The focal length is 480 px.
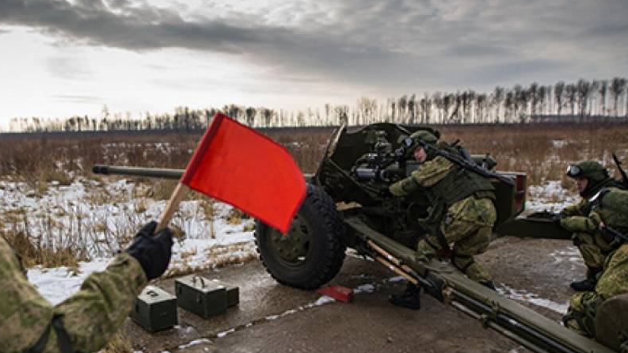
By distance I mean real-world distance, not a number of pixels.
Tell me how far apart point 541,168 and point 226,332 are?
40.2 feet

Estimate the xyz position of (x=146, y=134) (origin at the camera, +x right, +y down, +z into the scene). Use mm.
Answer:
(-22145, -5472, 62261)

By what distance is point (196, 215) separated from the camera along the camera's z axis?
8.56 metres

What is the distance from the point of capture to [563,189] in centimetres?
1148

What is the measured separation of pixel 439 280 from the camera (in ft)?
11.5

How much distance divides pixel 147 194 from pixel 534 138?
22879 millimetres

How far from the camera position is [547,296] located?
481 centimetres

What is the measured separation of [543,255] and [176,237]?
16.6ft

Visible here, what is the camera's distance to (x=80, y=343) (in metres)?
1.38

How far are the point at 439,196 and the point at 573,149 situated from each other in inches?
661

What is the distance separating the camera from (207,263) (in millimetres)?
5599

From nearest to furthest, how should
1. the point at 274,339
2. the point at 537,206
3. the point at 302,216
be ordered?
the point at 274,339 < the point at 302,216 < the point at 537,206

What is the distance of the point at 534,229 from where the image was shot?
518 cm

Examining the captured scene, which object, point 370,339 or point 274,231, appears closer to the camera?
point 370,339

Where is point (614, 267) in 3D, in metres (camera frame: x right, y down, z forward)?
(1.88, 0.57, 3.06)

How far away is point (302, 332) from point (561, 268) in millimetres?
3554

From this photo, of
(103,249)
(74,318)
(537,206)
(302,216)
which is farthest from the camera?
(537,206)

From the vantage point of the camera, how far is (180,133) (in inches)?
2240

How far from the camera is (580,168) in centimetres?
492

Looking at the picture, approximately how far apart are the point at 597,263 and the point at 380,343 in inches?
101

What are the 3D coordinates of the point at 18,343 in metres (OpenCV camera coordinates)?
(-0.79, 0.45, 1.24)

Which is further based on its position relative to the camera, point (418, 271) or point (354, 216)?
point (354, 216)

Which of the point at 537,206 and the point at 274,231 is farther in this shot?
the point at 537,206
